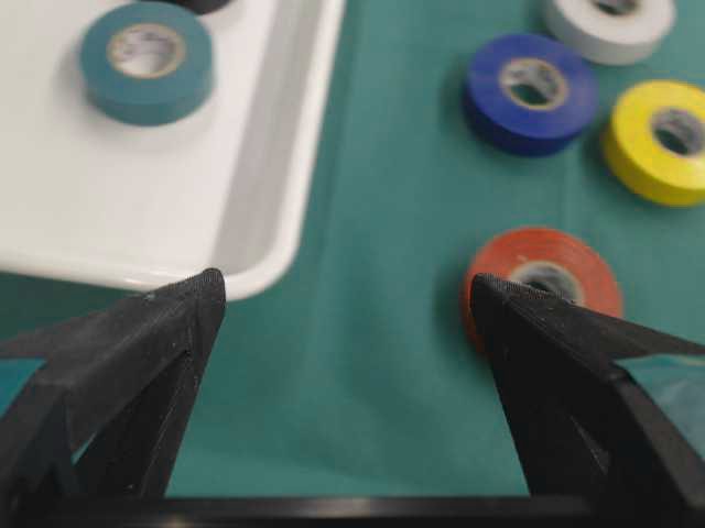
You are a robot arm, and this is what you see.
Operator: Would the blue tape seen at column 518, row 129 make it through a 200 mm-wide passage?
Robot: yep
Operator: The red tape roll seen at column 540, row 257 or the yellow roll seen at column 654, row 136: which one is nearer the camera?
Robot: red tape roll
